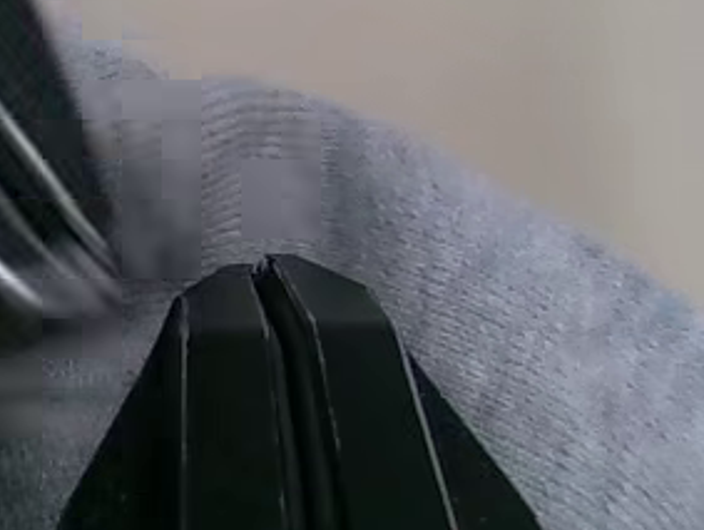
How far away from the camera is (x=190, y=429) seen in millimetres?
65

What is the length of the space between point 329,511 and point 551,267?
5.0cm

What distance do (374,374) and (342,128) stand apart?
0.05m

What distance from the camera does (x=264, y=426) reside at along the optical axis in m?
0.07

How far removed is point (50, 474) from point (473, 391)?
0.04 metres

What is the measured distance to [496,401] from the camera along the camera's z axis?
0.09m

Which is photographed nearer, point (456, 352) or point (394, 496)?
point (394, 496)

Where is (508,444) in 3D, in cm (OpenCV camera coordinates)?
(1.3, 1.6, 9.0)

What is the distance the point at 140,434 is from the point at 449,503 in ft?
0.07

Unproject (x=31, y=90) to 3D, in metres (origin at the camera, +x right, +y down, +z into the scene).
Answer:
(-0.022, -0.012, 0.065)

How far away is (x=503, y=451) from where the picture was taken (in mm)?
90

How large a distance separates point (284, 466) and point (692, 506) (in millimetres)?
47

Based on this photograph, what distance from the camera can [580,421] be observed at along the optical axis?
93 millimetres

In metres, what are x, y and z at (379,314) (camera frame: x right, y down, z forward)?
(0.002, 0.004, 0.077)

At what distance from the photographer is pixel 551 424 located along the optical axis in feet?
0.30

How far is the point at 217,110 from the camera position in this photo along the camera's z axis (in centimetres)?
11.4

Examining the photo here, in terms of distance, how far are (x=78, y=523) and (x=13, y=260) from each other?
1.8 cm

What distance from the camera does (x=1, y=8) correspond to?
6.6 centimetres

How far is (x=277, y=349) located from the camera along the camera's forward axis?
0.237 ft
